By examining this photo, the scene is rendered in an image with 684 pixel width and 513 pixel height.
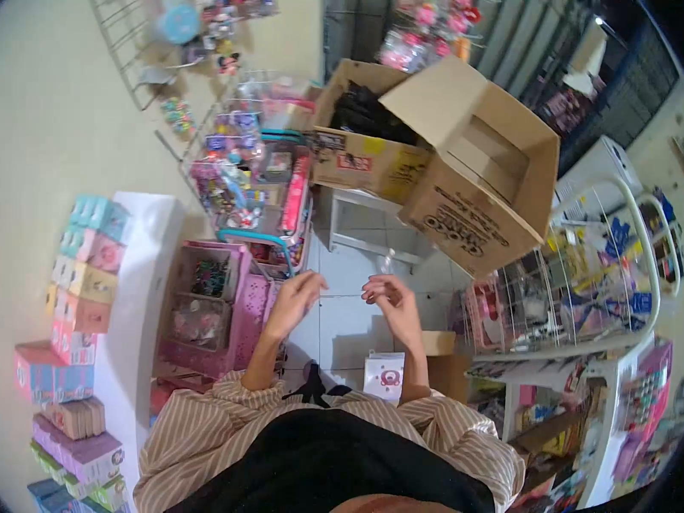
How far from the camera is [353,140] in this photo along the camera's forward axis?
61.2 cm

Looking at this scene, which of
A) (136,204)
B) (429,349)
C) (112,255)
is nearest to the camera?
(112,255)

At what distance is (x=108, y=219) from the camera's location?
9.82 inches

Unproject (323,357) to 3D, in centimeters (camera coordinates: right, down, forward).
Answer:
(-9.2, 52.2, 129.6)

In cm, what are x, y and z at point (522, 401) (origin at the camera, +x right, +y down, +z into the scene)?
(66.6, 52.4, 67.7)

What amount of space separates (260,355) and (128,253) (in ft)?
0.843

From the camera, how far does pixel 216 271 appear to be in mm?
546

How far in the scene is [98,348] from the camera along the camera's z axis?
25.3 cm

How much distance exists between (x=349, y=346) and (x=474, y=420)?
3.764ft

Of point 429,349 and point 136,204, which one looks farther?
point 429,349

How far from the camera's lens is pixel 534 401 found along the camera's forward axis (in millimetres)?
646

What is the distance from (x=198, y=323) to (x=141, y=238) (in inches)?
8.51

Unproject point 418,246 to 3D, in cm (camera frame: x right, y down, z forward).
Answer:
(45.6, -5.6, 153.2)

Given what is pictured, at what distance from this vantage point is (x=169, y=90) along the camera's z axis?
36.0cm

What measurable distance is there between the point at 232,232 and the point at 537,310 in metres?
1.074

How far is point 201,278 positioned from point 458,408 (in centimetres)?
57.5

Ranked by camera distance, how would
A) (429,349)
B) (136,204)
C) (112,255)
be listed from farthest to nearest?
(429,349) → (136,204) → (112,255)

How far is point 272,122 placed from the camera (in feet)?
2.907

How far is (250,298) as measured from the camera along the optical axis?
2.696 feet

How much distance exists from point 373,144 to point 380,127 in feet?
0.391

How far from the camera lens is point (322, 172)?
2.502 feet
